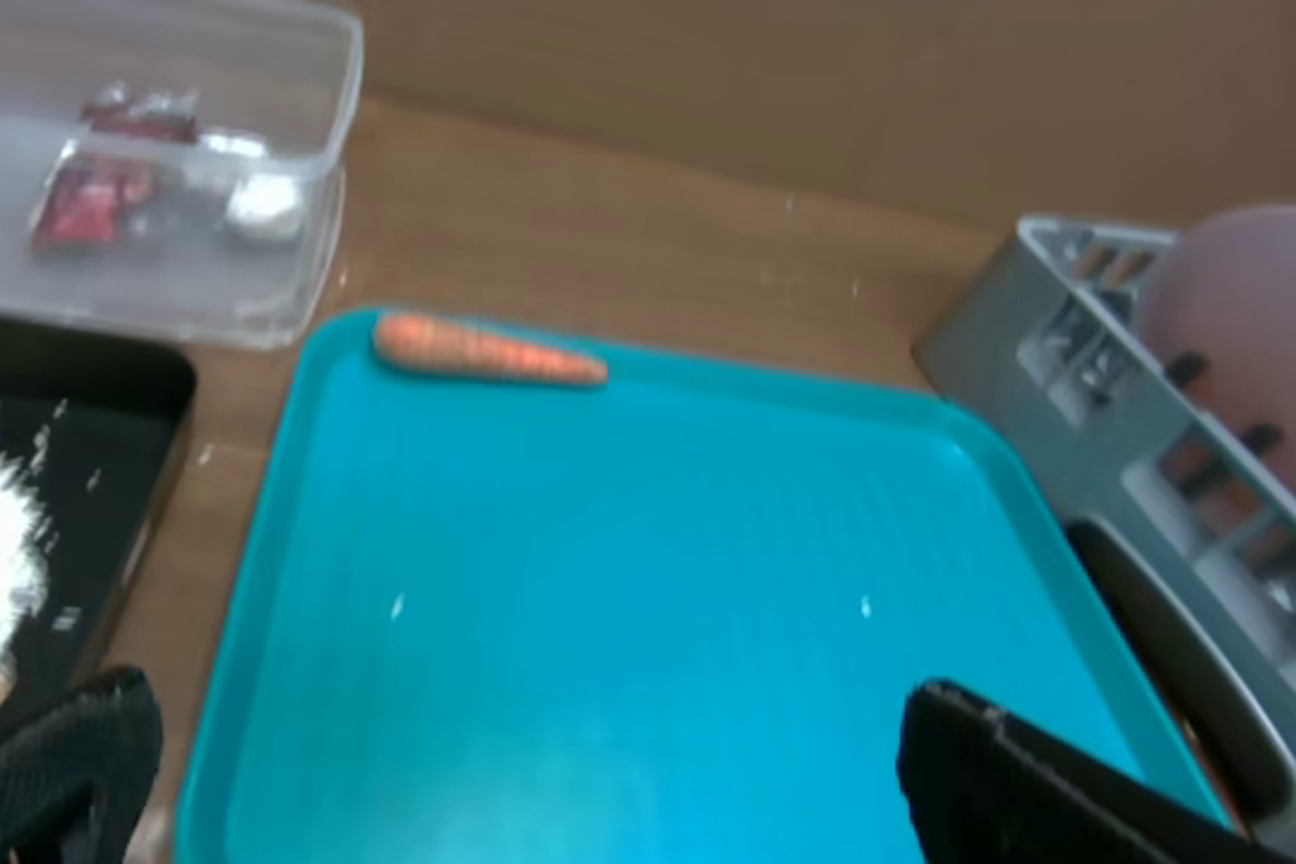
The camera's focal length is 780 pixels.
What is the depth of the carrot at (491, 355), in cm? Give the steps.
Actual size ~ 12.5 cm
Endpoints: (376, 336), (606, 374)
Size in pixels = sqrt((606 - 376)**2 + (374 - 336)**2) = 233 px
Depth = focal length * actual size / size in pixels = 780 * 12.5 / 233 = 41.8 cm
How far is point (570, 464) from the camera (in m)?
0.394
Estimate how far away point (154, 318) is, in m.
0.395
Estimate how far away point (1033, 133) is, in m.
0.636
